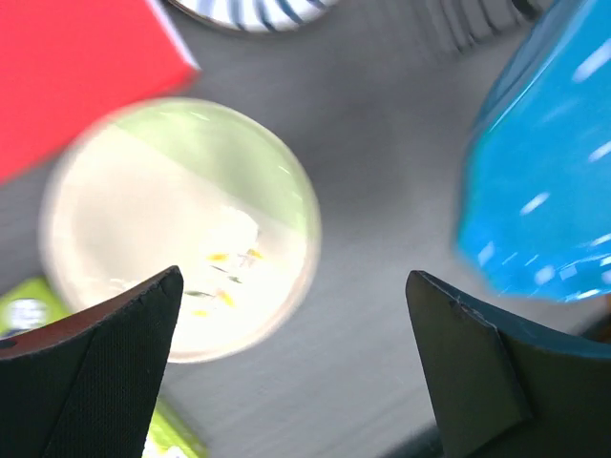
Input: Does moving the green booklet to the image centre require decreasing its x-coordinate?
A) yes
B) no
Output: B) no
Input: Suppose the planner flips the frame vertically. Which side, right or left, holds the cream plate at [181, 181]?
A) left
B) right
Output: A) left
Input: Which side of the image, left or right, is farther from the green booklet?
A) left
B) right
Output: B) right
